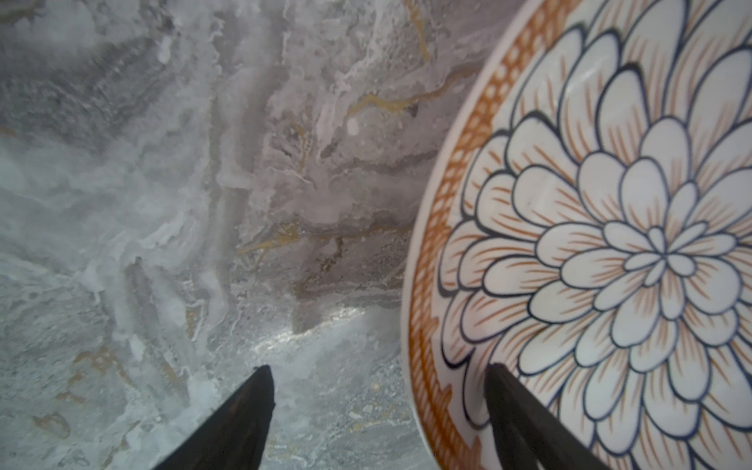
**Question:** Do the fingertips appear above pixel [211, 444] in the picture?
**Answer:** Yes.

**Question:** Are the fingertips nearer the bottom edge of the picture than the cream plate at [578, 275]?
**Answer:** Yes.

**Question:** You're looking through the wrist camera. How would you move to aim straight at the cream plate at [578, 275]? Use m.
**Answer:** right: 0.074, up: 0.030

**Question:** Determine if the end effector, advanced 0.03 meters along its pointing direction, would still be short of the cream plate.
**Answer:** No.

